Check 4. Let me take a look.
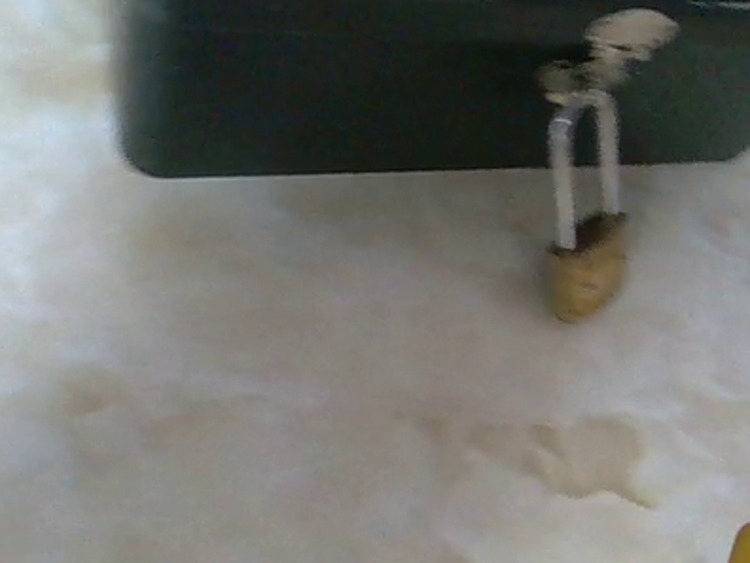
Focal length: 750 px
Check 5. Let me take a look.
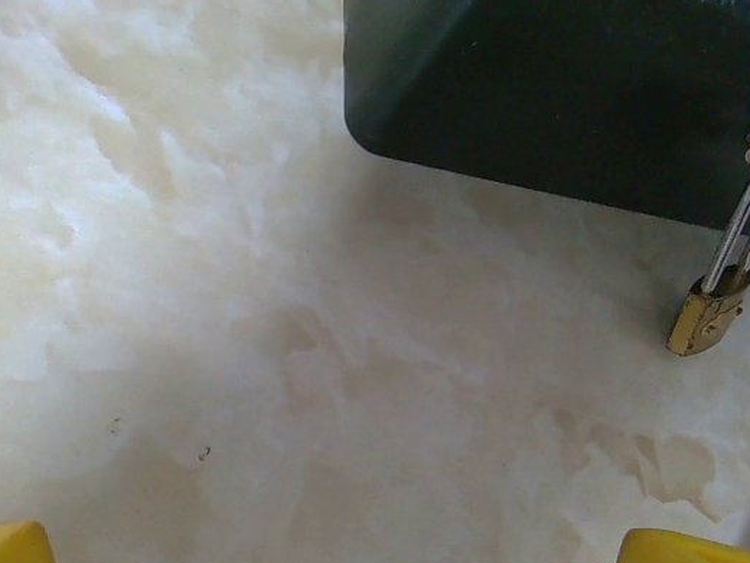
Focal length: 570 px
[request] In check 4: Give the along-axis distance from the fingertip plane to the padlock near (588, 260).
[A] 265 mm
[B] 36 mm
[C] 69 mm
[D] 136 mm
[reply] D
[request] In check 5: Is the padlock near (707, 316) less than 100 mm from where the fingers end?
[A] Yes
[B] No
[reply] B
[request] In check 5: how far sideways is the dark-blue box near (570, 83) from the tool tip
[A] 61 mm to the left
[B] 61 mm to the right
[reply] B
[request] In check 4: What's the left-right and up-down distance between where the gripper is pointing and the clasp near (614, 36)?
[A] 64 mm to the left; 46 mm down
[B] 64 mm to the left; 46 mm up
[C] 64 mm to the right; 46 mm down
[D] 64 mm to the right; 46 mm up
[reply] D
